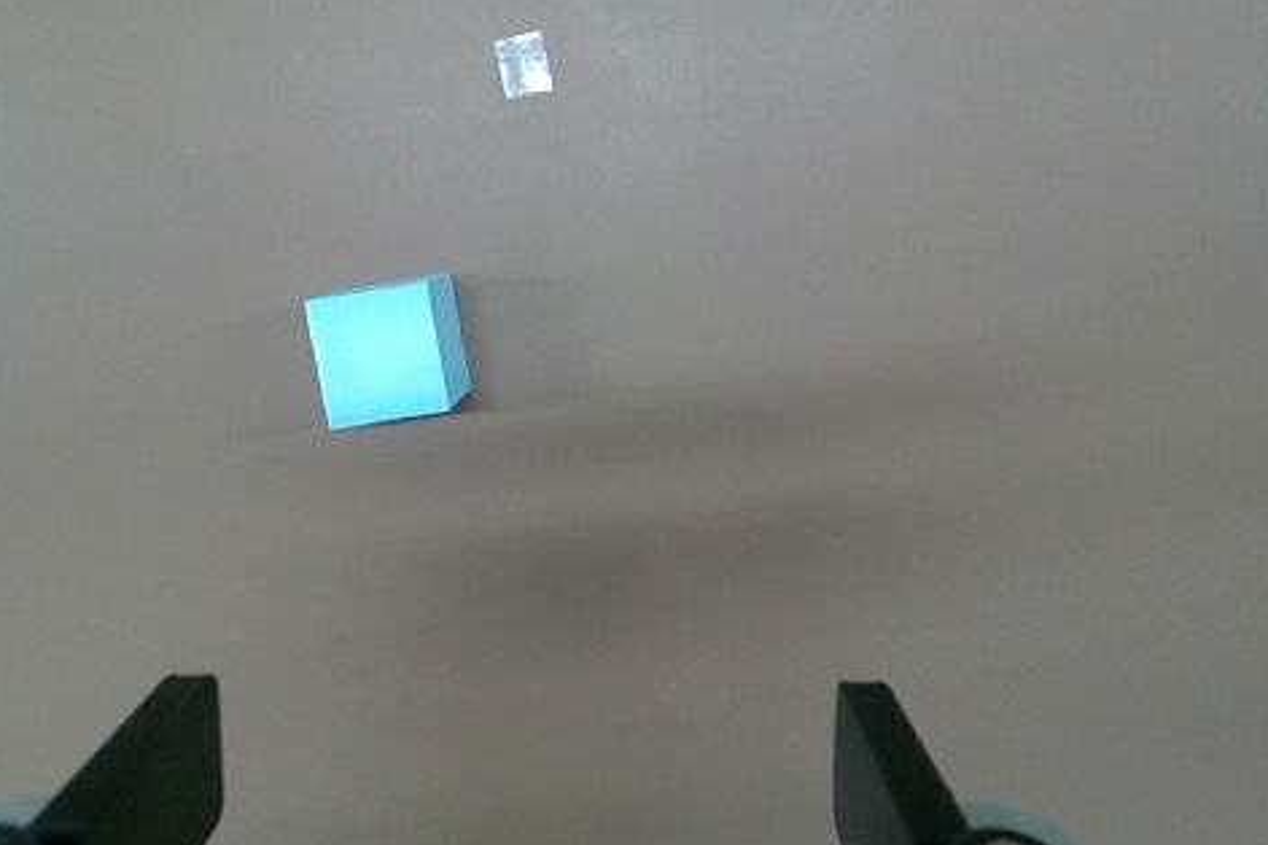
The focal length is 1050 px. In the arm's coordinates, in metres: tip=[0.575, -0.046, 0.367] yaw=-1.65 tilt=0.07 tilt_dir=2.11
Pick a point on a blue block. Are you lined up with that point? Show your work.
Blue block: at (389, 343)
Where the gripper would land: (618, 336)
Error right in the picture ≈ -0.102 m
Error up in the picture ≈ 0.009 m
Picture right, in the arm's axes = (cos(yaw), sin(yaw)) = (cos(-1.65), sin(-1.65)) = (-0.079, -0.997)
Picture up, in the arm's axes = (-sin(yaw), cos(yaw)) = (0.997, -0.079)
Move = error right · picture right + error up · picture up = -0.102 · (-0.079, -0.997) + 0.009 · (0.997, -0.079) = (0.017, 0.101) m
Goal = tip + move = (0.575, -0.046) + (0.017, 0.101) = (0.592, 0.055) m
Length of the move = √(0.017² + 0.101²) = 0.102 m
Lined up (within 0.02 m)? 0.102 ≥ 0.02, so no
